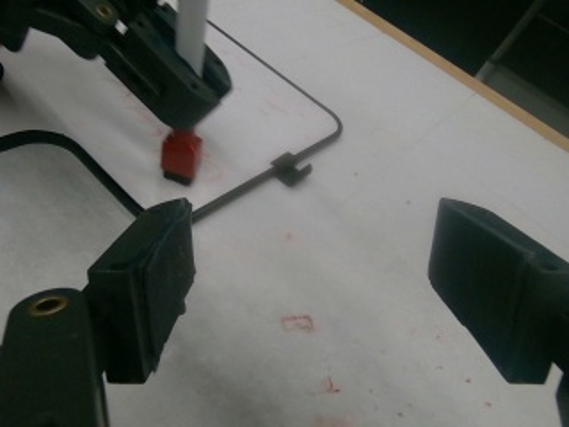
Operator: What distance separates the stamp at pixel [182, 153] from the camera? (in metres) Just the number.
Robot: 0.175
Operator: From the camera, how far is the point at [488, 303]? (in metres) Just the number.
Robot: 0.079
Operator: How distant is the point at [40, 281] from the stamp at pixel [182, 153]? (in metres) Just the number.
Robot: 0.076
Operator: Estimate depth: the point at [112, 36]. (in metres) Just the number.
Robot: 0.130
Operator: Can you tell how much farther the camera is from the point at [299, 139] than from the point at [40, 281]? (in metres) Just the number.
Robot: 0.104
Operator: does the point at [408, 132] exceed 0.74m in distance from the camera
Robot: nope
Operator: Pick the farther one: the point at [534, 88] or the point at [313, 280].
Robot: point at [534, 88]
